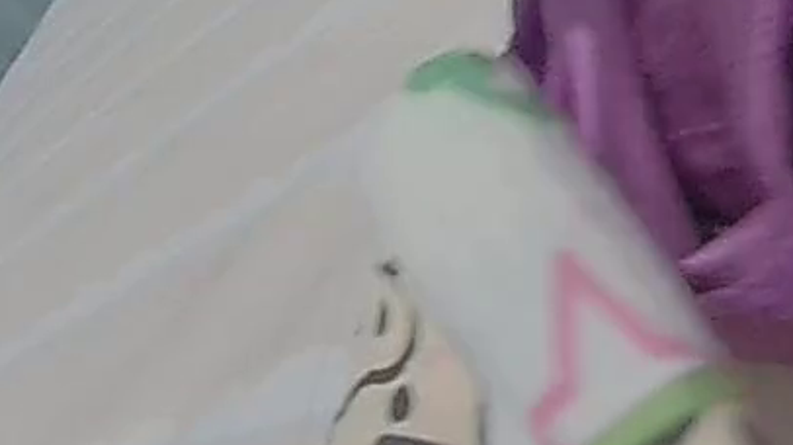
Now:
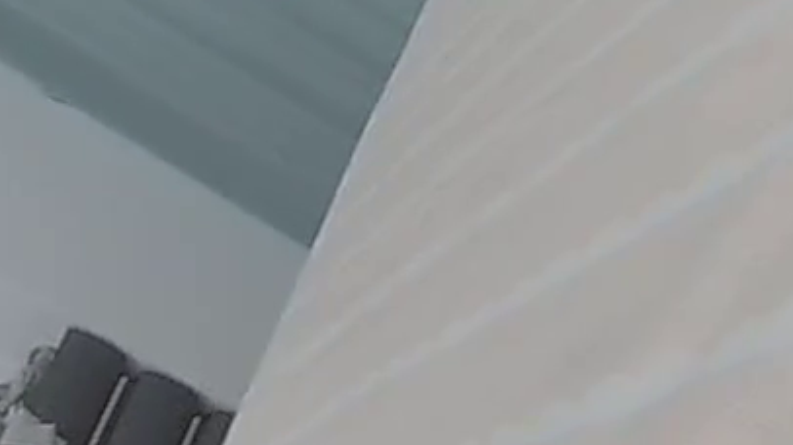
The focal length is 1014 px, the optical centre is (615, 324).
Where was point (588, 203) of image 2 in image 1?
[121, 229]
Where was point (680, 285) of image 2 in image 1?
[178, 339]
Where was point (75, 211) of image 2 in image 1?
out of view
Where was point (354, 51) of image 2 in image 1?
[0, 41]
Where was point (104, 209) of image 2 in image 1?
out of view
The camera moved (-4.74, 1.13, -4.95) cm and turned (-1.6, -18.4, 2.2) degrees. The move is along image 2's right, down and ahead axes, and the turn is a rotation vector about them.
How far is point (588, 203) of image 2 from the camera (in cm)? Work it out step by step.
In image 1: (121, 229)
Lens distortion: too large to triangulate
Estimated depth ~ 40.6 cm
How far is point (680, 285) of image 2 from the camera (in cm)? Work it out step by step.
In image 1: (178, 339)
Lens distortion: too large to triangulate
Estimated depth ~ 31.3 cm
